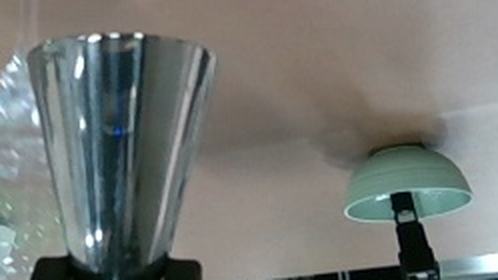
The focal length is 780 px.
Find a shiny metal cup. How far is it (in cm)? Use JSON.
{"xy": [121, 97], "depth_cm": 14.1}
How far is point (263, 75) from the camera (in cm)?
63.8
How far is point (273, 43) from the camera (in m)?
0.59
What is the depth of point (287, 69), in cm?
63.2
